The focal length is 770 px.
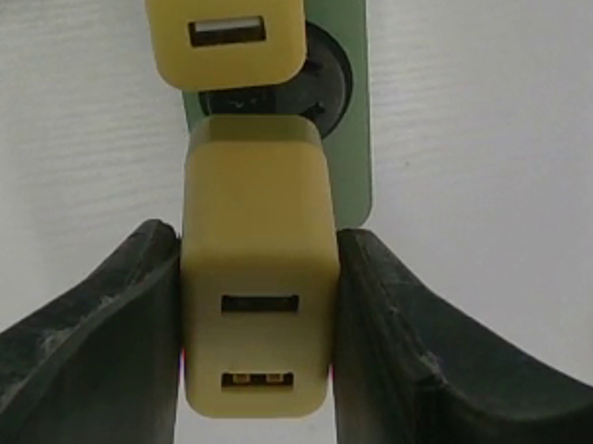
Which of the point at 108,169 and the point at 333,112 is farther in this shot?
the point at 108,169

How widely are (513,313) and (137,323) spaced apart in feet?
0.662

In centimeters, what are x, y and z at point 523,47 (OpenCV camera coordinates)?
(6.4, -4.9, 21.4)

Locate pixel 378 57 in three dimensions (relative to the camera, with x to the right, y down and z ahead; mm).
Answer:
(23, -46, 211)

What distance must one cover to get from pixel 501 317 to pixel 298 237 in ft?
0.559

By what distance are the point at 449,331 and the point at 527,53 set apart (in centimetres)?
14.5

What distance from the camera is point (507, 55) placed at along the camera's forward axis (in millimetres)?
215

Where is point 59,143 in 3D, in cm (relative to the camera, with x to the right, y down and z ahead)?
(-6.8, -2.3, 21.9)

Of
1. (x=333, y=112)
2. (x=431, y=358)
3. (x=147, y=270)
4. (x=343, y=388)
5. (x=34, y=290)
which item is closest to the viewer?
(x=431, y=358)

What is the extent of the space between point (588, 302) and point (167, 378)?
7.55 inches

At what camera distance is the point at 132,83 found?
20.9 centimetres

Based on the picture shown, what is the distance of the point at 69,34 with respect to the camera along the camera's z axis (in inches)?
7.83

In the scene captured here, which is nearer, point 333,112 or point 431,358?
point 431,358

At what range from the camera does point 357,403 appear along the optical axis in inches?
4.55

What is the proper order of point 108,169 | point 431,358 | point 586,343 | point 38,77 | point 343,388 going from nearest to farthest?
point 431,358
point 343,388
point 38,77
point 108,169
point 586,343

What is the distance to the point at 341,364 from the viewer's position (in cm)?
13.4

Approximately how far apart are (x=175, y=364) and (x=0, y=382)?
66 mm

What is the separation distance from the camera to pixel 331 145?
19.2 cm

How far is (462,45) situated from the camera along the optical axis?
21.2cm

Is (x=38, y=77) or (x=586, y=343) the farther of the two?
(x=586, y=343)

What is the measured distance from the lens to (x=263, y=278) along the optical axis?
0.124 meters

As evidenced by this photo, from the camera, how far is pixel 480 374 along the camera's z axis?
0.077 meters

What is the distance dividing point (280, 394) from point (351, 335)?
0.028m
